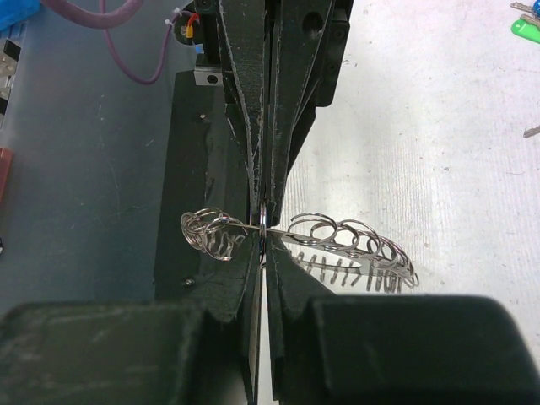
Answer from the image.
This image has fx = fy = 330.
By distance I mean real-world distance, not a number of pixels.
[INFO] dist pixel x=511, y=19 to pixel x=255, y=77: 45.6cm
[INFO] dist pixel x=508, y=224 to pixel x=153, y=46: 58.4cm
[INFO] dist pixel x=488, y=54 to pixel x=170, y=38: 47.9cm
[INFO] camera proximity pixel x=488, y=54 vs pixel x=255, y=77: Pixel x=255, y=77
